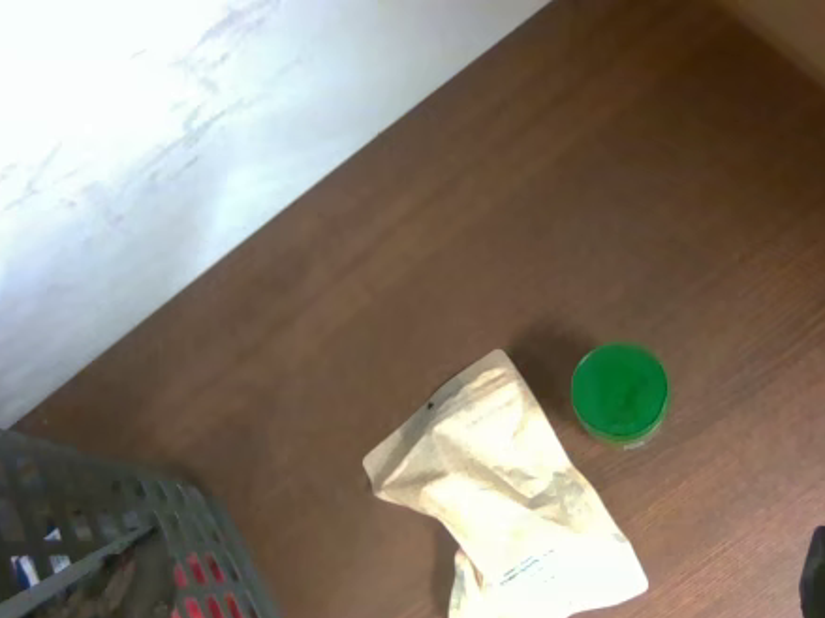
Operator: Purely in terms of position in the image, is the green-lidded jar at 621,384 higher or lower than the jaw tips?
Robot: higher
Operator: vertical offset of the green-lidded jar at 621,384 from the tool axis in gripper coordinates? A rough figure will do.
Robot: down 13 cm
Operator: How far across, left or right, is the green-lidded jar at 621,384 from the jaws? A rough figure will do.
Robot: right 9 cm
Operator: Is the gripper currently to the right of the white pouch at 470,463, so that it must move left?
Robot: yes
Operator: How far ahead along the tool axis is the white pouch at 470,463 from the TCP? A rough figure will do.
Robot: 32 cm
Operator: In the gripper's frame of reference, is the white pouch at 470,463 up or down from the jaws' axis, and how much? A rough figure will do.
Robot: down 21 cm
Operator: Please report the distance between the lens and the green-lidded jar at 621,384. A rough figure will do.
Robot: 42 cm
